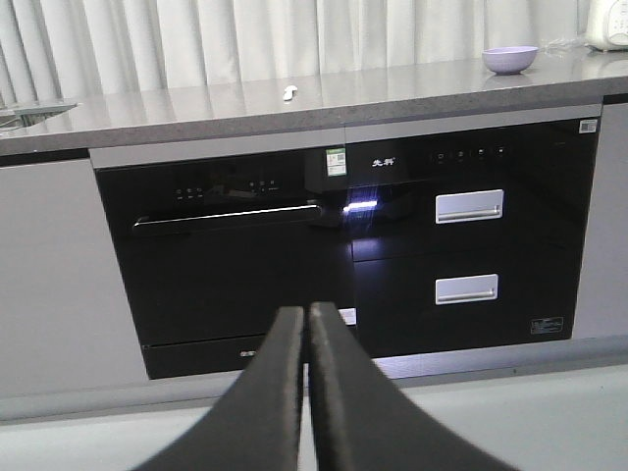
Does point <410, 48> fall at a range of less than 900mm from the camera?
no
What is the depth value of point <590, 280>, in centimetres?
about 129.5cm
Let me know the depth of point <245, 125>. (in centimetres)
about 108.2cm
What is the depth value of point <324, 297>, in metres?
about 1.277m
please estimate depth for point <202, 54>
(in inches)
about 64.2in
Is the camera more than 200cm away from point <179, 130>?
no
